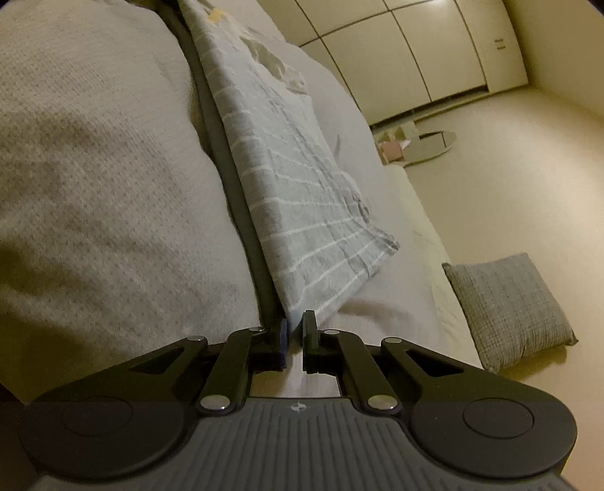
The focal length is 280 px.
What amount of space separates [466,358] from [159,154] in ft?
2.542

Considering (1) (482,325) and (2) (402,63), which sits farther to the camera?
(2) (402,63)

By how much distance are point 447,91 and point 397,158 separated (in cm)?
79.6

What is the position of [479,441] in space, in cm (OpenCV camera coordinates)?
(3.4, 3.6, 3.9)

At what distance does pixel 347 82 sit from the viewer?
1731mm

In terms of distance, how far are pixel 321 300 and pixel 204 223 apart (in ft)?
0.278

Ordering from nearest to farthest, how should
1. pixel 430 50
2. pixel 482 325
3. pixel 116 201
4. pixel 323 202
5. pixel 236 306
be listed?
pixel 116 201, pixel 236 306, pixel 323 202, pixel 482 325, pixel 430 50

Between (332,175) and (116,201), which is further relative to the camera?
(332,175)

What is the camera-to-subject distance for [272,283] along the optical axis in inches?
5.78

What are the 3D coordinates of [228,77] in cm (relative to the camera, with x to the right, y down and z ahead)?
(-4.7, -11.2, 14.2)

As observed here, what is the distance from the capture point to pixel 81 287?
66 millimetres

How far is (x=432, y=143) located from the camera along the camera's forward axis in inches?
69.83

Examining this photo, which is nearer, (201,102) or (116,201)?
(116,201)

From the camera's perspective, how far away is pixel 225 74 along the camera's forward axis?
5.57 inches

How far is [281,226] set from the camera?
0.149 metres

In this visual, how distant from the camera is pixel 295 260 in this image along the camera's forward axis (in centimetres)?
15.3

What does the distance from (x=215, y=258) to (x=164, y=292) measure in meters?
0.032

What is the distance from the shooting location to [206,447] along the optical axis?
0.041m

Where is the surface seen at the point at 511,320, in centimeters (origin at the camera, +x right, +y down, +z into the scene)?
(59.4, 17.7, 63.5)

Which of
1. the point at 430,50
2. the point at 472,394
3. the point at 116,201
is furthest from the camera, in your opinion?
the point at 430,50

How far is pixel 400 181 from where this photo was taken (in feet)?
4.446

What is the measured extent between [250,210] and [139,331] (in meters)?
0.089

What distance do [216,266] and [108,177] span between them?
0.060 metres
